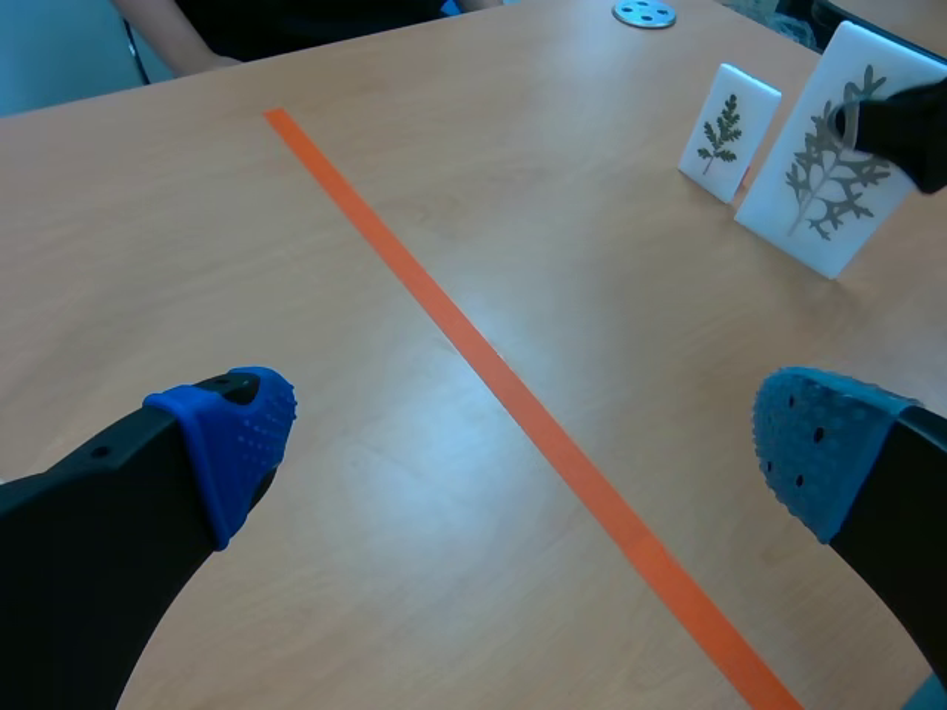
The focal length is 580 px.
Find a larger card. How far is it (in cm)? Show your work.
Location: (829, 156)
Edges: (789, 117), (915, 185)
Size in the image = √((915 − 789)² + (185 − 117)²) = 143 px
Actual size ≈ 9.1 cm
Depth = focal length × actual size ÷ size in the image = 580 × 9.1 ÷ 143 = 36.9 cm
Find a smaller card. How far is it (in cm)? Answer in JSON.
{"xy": [725, 132], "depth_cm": 45.4}
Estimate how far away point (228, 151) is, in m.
0.460
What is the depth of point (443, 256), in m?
0.406
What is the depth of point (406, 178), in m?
0.454
